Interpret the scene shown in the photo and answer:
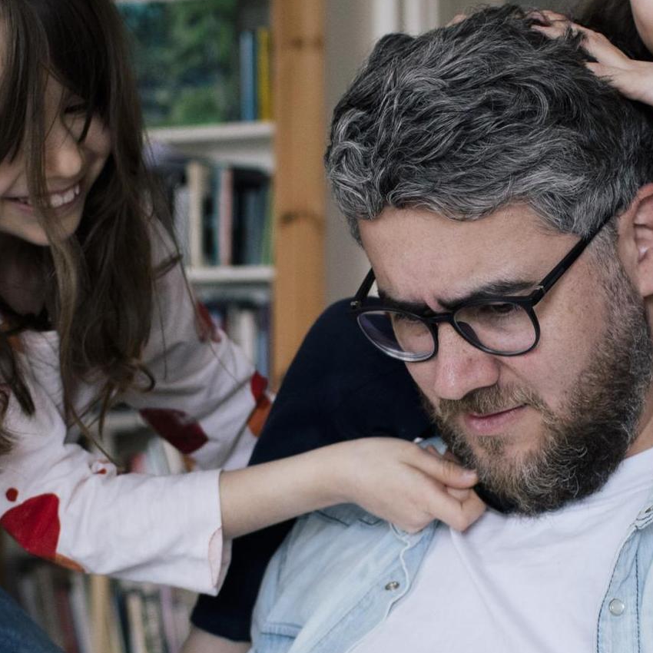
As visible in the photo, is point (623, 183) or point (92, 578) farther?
point (92, 578)

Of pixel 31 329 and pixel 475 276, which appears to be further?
pixel 31 329

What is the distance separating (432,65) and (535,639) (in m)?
0.49

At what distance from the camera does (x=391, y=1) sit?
4.61m

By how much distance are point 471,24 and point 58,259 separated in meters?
0.56

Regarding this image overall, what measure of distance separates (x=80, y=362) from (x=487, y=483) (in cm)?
56

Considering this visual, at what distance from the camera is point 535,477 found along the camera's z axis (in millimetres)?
1420

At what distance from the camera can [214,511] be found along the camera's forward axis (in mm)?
1569

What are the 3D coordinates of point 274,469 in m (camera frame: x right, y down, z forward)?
(-0.05, 0.13, 1.53)

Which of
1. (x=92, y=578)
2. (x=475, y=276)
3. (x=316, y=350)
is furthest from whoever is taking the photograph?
(x=92, y=578)

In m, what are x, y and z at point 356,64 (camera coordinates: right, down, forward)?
(0.08, -0.71, 4.53)

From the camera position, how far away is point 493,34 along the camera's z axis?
140 cm

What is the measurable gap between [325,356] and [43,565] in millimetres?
3147

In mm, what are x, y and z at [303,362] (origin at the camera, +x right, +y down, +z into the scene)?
(-24, 36, 1675)

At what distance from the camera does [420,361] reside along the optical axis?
1406 mm

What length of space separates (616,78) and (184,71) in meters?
3.33

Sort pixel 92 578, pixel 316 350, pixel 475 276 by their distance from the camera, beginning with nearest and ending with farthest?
pixel 475 276 < pixel 316 350 < pixel 92 578

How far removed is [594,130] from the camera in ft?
4.63

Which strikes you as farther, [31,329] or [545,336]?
[31,329]

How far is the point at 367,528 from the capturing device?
5.11ft

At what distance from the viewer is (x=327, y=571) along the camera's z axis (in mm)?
1550

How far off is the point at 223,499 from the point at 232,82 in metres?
3.18

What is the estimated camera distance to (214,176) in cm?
460
